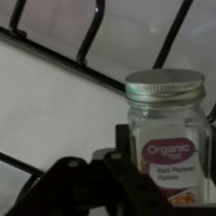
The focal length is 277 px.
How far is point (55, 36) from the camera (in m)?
0.26
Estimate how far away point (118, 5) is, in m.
0.25
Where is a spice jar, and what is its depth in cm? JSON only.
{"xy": [166, 127], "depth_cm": 13.4}
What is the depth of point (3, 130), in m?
0.26
